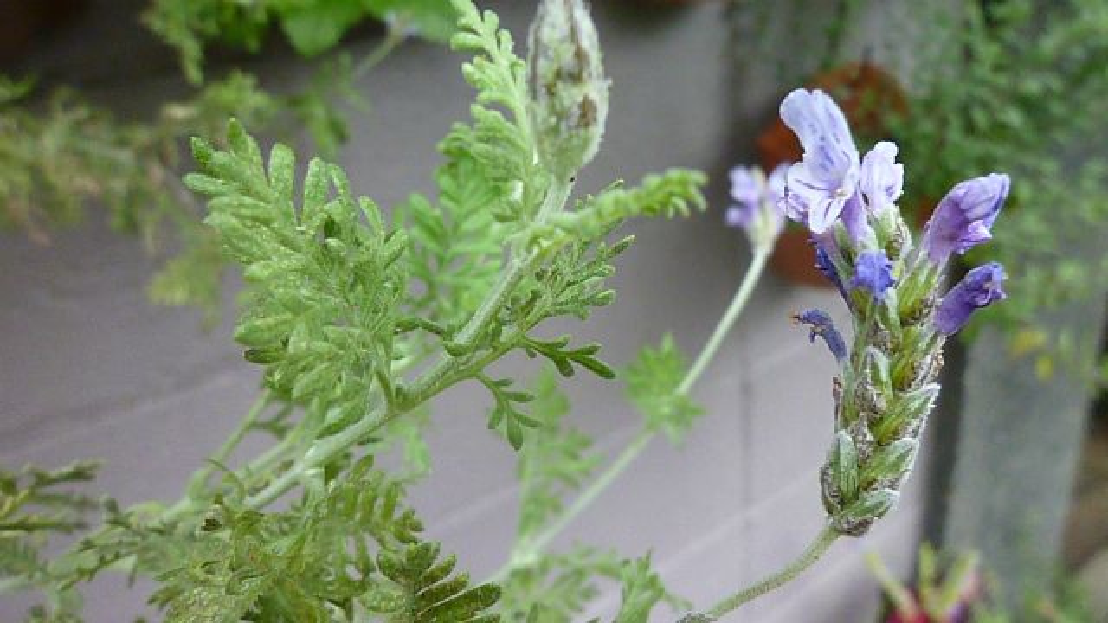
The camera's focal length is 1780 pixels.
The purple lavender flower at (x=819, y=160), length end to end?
It's about 13 mm long.
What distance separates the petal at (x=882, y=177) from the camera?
About 169 mm.
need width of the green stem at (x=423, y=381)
Roughly 2 mm.
